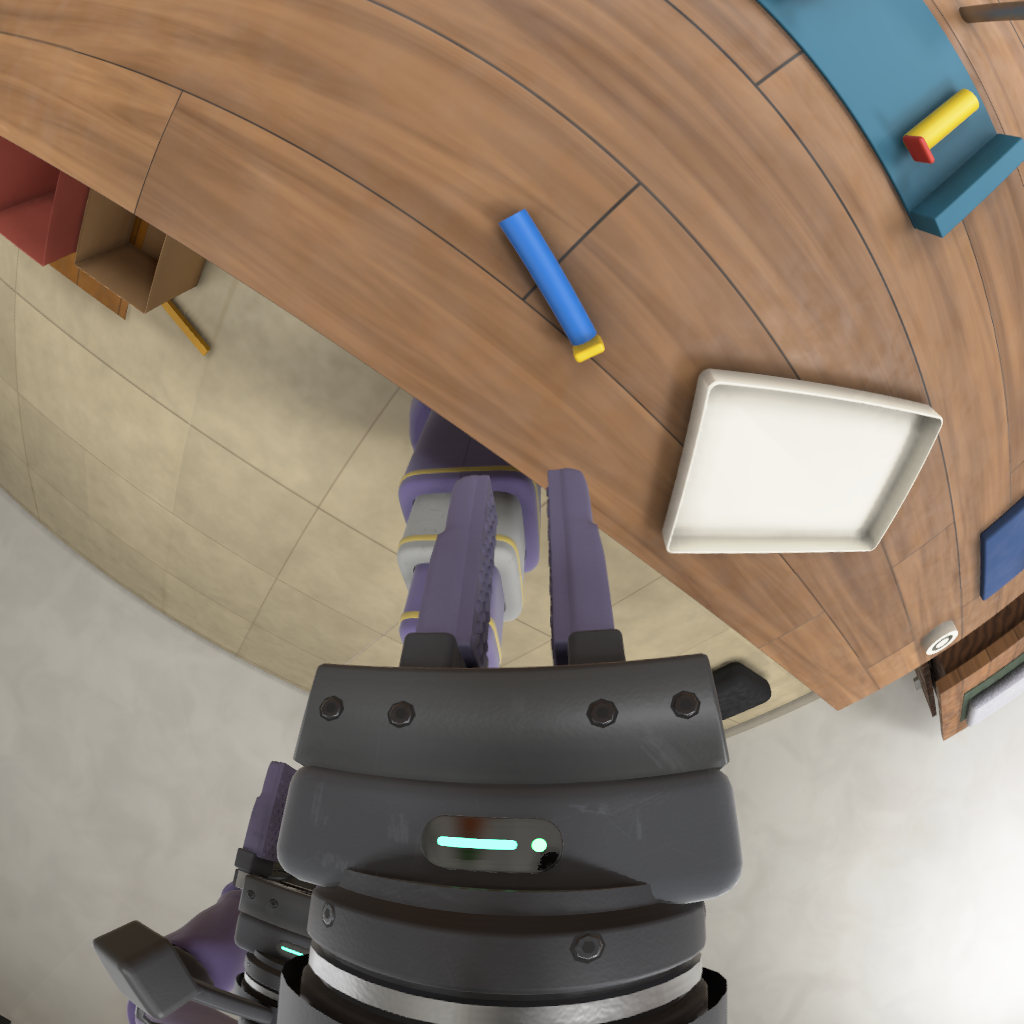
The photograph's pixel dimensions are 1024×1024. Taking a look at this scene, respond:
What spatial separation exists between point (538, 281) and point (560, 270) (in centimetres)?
1.8

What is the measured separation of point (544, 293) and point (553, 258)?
1.09 inches

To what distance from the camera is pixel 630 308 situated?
1.033ft

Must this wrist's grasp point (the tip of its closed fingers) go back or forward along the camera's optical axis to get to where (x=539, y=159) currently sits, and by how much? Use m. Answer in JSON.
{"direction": "forward", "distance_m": 0.112}

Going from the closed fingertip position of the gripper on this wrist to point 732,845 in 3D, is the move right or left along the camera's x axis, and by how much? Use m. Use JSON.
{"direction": "right", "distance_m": 0.027}

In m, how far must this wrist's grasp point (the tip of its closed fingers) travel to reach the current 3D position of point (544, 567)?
1.571

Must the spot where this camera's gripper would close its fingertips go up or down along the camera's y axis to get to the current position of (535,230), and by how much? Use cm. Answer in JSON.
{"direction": "up", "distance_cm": 19.0}

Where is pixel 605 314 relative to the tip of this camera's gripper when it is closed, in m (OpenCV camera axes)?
(0.071, -0.150, 0.190)

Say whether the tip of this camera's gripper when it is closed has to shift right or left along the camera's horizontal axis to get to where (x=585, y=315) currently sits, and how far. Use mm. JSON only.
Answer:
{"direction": "right", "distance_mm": 52}

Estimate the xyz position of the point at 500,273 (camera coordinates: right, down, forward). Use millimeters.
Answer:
(-9, -181, 304)

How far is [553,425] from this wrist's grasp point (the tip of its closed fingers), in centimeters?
27.4

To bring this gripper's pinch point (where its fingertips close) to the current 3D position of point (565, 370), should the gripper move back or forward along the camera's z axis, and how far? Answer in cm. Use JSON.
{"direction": "forward", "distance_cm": 22.6}

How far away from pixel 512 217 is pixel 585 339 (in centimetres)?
10.7

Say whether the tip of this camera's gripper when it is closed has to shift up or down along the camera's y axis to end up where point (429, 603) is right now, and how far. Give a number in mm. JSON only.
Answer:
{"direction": "down", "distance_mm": 25}

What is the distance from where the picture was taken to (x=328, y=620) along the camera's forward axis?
2.066 meters

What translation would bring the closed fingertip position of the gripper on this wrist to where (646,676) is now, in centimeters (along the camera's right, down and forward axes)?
(1.8, 3.1, -6.6)

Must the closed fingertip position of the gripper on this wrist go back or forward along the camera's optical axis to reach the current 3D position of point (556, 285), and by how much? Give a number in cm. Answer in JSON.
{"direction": "forward", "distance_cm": 15.8}

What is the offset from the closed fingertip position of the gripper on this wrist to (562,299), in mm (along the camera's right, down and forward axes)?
(34, -148, 165)

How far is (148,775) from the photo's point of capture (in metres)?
1.670

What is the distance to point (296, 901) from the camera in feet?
0.400
